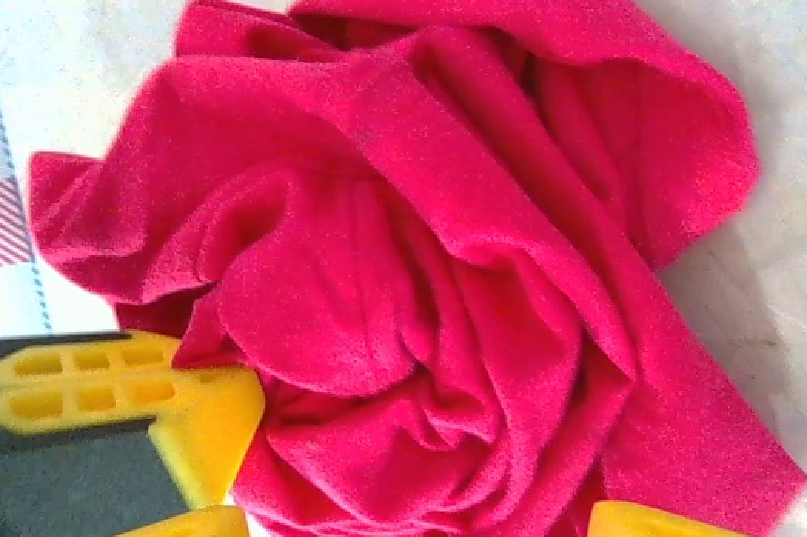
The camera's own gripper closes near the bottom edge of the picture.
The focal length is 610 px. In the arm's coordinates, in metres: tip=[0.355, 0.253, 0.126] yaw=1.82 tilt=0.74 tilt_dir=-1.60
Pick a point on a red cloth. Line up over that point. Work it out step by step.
Red cloth: pixel (402, 197)
Spot straight below the gripper: (622, 383)
Offset right in the picture ≈ -0.052 m
Offset up in the picture ≈ 0.044 m
Picture right, in the arm's axes = (cos(yaw), sin(yaw)) = (cos(1.82), sin(1.82)) = (-0.247, 0.969)
Picture up, in the arm's axes = (-sin(yaw), cos(yaw)) = (-0.969, -0.247)
Move = offset right × picture right + offset up × picture up = -0.052 × (-0.247, 0.969) + 0.044 × (-0.969, -0.247) = (-0.030, -0.061) m
New position = tip + move = (0.355, 0.253) + (-0.030, -0.061) = (0.325, 0.192) m
Length of the move = √((-0.030)² + (-0.061)²) = 0.068 m
Lined up before the move (within 0.02 m)? 0.068 ≥ 0.02, so no
